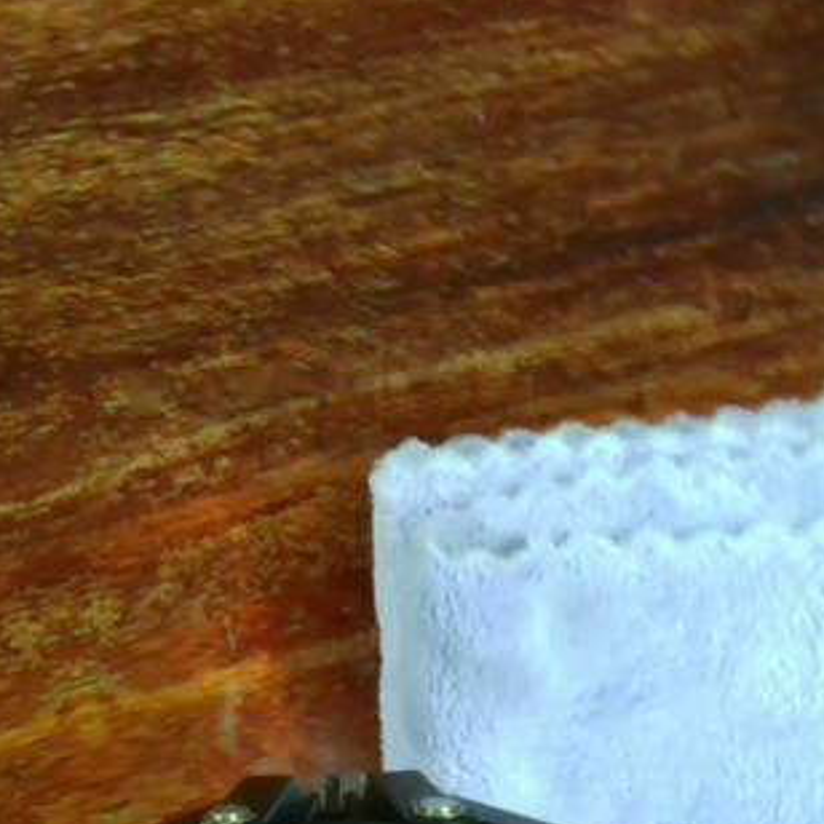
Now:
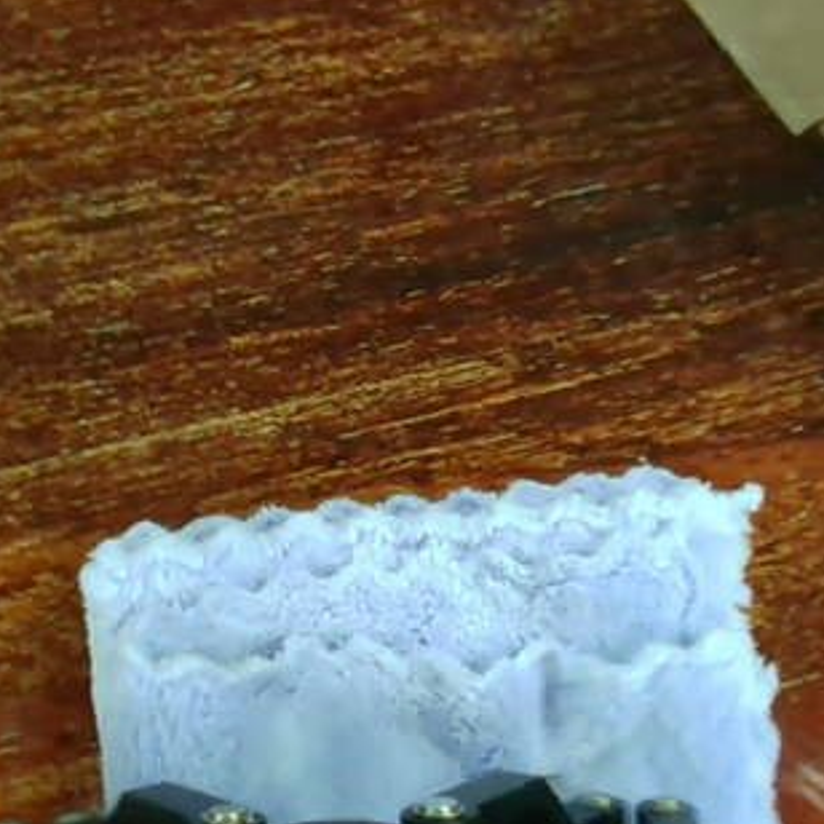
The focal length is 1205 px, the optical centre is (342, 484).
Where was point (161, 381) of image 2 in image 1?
[420, 329]
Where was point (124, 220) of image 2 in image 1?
[391, 195]
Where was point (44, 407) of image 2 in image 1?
[325, 352]
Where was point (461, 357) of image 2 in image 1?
[672, 304]
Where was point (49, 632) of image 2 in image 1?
[328, 534]
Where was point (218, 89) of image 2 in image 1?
[469, 81]
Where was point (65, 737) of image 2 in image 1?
[342, 617]
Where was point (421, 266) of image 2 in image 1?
[639, 228]
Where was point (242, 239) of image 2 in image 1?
[488, 208]
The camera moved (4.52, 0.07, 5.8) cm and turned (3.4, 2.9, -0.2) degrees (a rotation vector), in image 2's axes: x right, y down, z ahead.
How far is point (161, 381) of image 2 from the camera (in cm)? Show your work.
Same point in image 1: (420, 329)
Lens distortion: small
With the camera's turn undone = (420, 329) rotated by (-3.4, -2.9, 0.2) degrees = (359, 402)
Parallax in x = 359 - 161 = 198 px
Pixels from centre = 359 - 342 = 17 px
Depth = (focal length · move right - pixels from centre · move ahead) / parallax = (1205 · 4.52 - 17 · 5.8) / 198 = (5446.6 - 98.6) / 198 = 5348 / 198 = 27.0 cm
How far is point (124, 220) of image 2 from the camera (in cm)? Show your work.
Same point in image 1: (391, 195)
Lens distortion: small
With the camera's turn undone = (391, 195) rotated by (-3.4, -2.9, 0.2) degrees = (331, 270)
Parallax in x = 331 - 124 = 207 px
Pixels from centre = 331 - 342 = -11 px
Depth = (focal length · move right - pixels from centre · move ahead) / parallax = (1205 · 4.52 - (-11) · 5.8) / 207 = (5446.6 - (-63.8)) / 207 = 5510.4 / 207 = 26.6 cm
